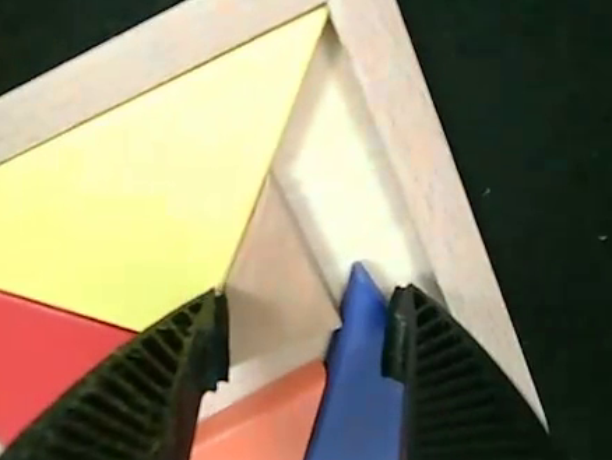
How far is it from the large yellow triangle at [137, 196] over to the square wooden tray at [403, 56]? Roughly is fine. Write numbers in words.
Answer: Fifty-six millimetres.
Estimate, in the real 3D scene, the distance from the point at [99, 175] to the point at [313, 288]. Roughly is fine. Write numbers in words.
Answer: Forty-nine millimetres.
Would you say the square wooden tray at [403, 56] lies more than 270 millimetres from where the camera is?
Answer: No.
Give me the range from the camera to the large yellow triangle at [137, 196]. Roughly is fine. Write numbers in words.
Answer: One hundred twenty-two millimetres.
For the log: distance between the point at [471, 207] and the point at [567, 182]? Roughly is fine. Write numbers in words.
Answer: Nineteen millimetres.
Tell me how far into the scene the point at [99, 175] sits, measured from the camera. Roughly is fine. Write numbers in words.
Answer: One hundred twenty millimetres.
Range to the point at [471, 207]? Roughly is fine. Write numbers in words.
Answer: One hundred twenty-nine millimetres.
